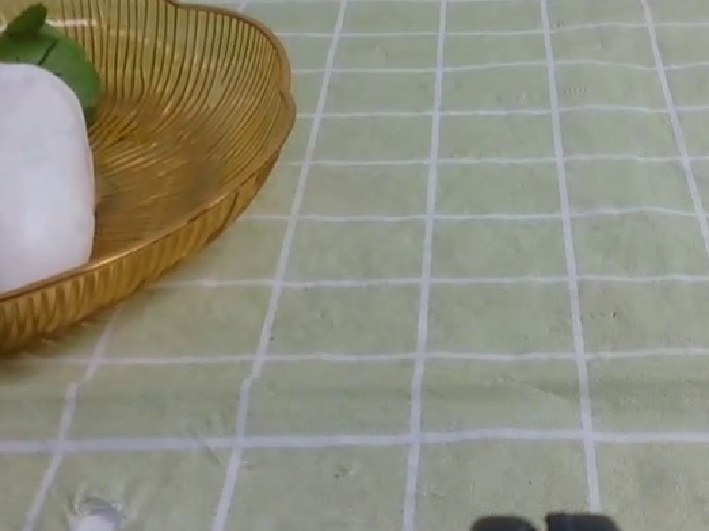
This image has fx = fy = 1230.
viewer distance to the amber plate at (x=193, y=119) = 48.5 centimetres
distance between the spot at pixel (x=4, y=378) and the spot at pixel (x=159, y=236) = 6.2 centimetres
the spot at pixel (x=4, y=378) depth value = 37.9 centimetres
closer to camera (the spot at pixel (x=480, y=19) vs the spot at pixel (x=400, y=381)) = the spot at pixel (x=400, y=381)
